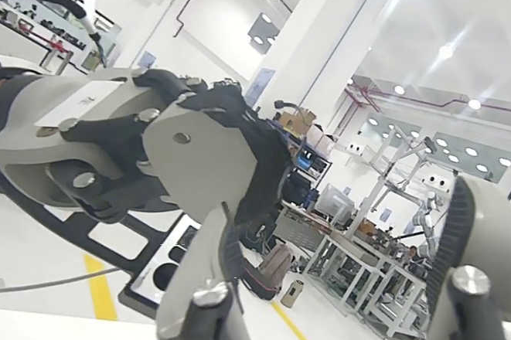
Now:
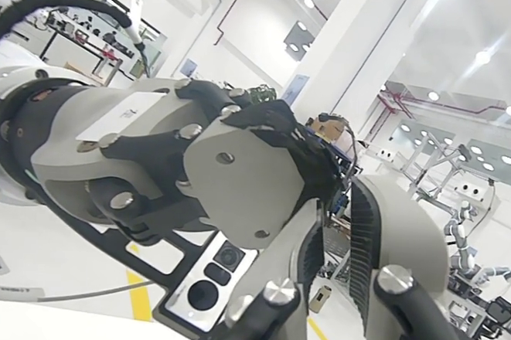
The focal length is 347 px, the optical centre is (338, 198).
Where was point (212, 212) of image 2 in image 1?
[173, 190]
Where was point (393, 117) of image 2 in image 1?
[360, 110]
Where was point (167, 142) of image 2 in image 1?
[126, 125]
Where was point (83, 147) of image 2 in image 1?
[43, 132]
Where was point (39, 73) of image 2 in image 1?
out of view
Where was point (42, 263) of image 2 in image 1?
out of view
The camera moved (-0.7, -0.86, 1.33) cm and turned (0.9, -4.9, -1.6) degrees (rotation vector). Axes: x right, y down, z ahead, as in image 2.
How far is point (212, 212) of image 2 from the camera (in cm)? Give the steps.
In image 1: (173, 190)
Lens distortion: small
Without the rotation = (173, 190) rotated by (-0.9, 4.9, 1.6) degrees = (208, 192)
Disparity in y = 192 - 212 = -20 px
Pixels from centre = 192 - 198 = -6 px
Depth = (focal length * move down - pixels from centre * move ahead) / disparity = (347 * (-0.86) - (-6) * 1.33) / (-20) = (-298.42 - (-7.98)) / (-20) = -290.44 / (-20) = 14.5 cm
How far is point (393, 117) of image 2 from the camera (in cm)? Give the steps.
In image 1: (360, 110)
Lens distortion: small
Without the rotation = (360, 110) rotated by (-0.9, 4.9, 1.6) degrees = (392, 116)
Disparity in x = 392 - 393 = -1 px, too small to triangulate
Depth by eye ~ 781.4 cm
